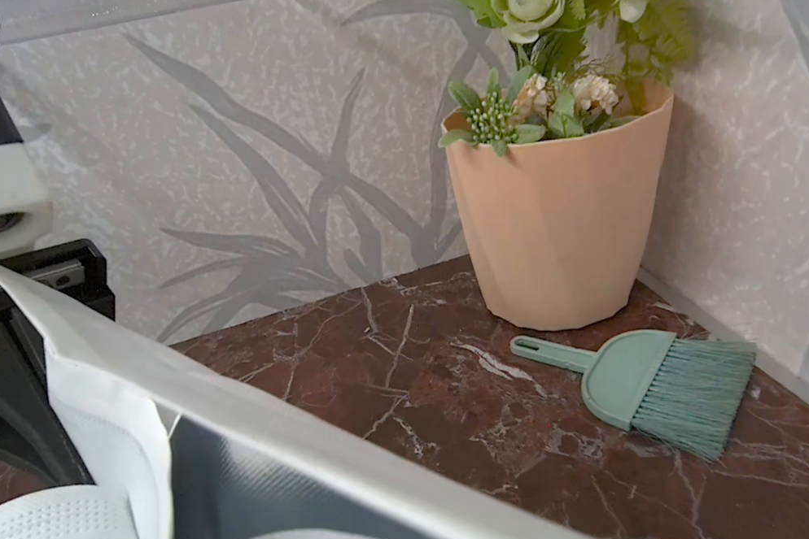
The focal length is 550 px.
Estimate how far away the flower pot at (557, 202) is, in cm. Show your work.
Physical size: about 16.7 cm
Edge pixels: (469, 250), (655, 191)
Size in pixels = sqrt((655 - 469)^2 + (250 - 191)^2) = 195 px
Depth = focal length * physical size / size in pixels = 550 * 16.7 / 195 = 47.1 cm
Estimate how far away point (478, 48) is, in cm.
66.2
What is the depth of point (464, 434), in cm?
45.9
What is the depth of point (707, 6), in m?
0.46
